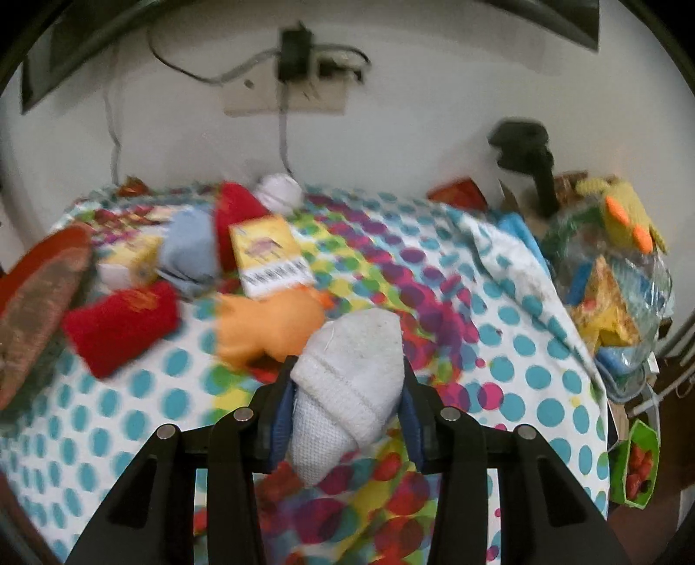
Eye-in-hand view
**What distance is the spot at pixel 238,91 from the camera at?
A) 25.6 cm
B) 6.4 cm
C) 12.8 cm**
A) 25.6 cm

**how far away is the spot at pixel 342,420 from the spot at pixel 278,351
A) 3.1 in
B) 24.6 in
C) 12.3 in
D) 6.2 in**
A) 3.1 in

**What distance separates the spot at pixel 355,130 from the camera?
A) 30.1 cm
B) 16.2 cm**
A) 30.1 cm

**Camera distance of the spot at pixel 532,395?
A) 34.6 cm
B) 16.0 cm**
B) 16.0 cm

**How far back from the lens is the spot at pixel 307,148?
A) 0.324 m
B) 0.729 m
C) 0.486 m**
A) 0.324 m

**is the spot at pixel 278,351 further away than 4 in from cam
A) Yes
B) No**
A) Yes

